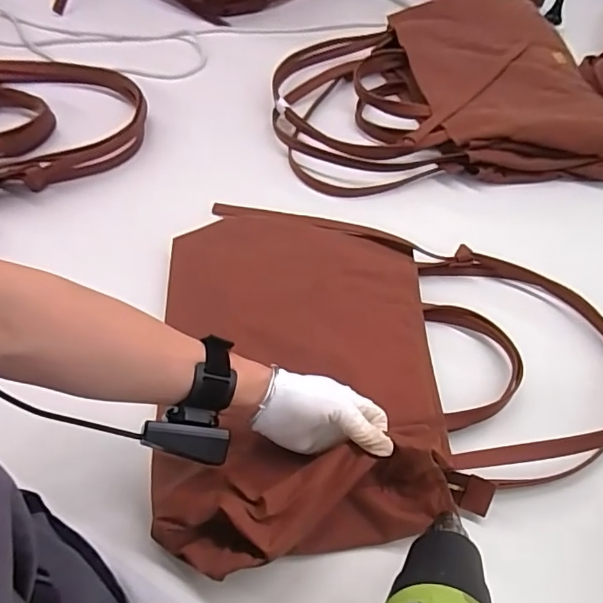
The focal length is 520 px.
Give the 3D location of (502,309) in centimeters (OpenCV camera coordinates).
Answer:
(24.7, 1.6, 61.8)

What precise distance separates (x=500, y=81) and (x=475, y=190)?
229mm

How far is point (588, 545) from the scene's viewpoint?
1.465 feet

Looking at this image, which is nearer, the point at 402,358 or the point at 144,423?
the point at 144,423

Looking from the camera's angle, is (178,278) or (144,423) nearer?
(144,423)

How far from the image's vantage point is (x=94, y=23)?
1.02m

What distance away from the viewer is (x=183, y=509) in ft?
1.36

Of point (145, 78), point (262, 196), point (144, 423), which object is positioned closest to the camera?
point (144, 423)

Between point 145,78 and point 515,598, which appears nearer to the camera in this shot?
point 515,598

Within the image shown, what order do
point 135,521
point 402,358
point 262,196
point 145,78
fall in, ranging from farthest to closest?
1. point 145,78
2. point 262,196
3. point 402,358
4. point 135,521

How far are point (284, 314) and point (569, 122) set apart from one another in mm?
511

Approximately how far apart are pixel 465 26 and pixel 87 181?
65.5 cm

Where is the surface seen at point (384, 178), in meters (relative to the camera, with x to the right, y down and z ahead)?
(0.121, -0.160, 0.755)

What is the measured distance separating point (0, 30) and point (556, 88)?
0.90 meters

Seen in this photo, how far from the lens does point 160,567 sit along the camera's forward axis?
43.6 centimetres

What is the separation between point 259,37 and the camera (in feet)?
3.35

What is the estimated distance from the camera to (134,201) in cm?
74.9

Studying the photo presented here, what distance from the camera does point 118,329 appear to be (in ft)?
1.26

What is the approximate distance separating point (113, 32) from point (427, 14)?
1.749 ft

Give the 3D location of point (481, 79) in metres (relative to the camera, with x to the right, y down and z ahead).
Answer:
(0.300, -0.348, 0.899)

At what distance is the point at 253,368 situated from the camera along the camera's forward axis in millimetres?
445

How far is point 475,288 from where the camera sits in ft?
2.12

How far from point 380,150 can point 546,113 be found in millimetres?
248
